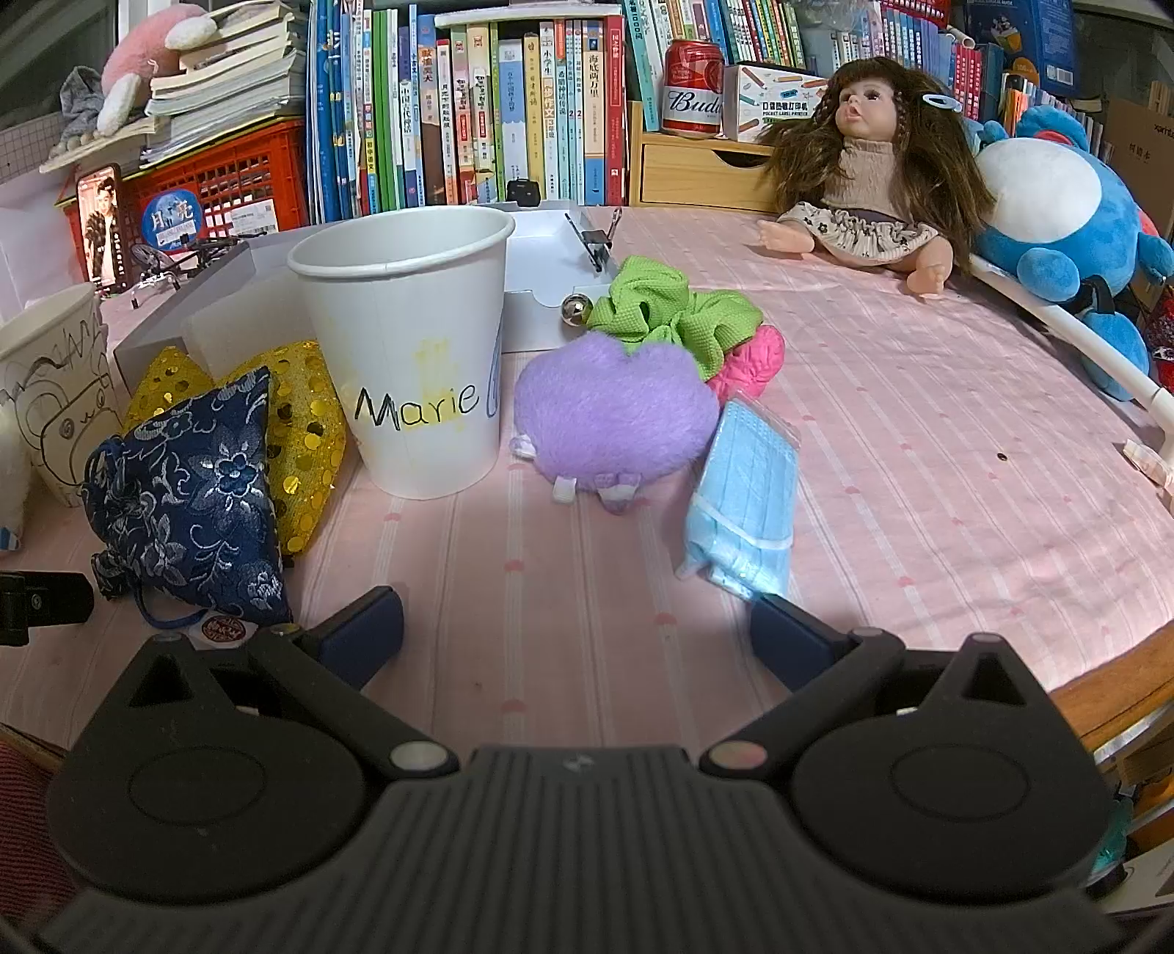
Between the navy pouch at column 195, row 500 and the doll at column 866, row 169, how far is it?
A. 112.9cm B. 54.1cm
B.
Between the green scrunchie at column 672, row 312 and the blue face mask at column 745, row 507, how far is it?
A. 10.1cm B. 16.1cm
A.
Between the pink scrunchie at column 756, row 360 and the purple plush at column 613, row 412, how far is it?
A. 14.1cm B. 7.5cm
B.
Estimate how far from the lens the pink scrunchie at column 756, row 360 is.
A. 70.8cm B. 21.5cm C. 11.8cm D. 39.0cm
B.
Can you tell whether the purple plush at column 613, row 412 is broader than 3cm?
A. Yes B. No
A.
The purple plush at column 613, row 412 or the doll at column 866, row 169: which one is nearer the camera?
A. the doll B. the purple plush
B.
